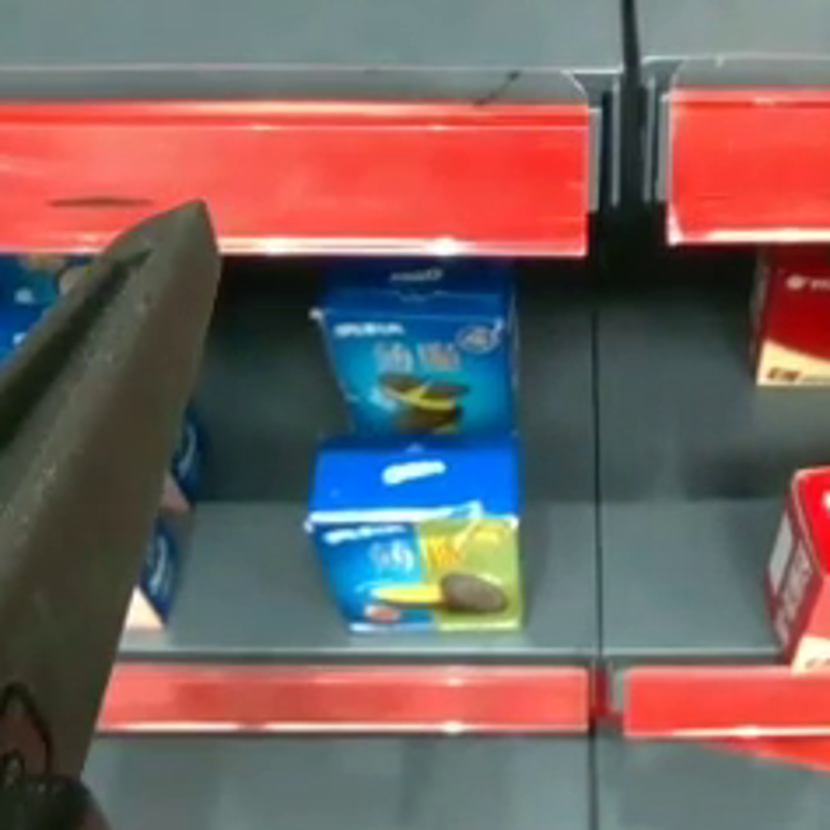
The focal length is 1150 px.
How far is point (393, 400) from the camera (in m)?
0.593
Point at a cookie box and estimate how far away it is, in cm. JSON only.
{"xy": [415, 502], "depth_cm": 50.8}
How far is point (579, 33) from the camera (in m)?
0.280
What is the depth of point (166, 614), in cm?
59.0
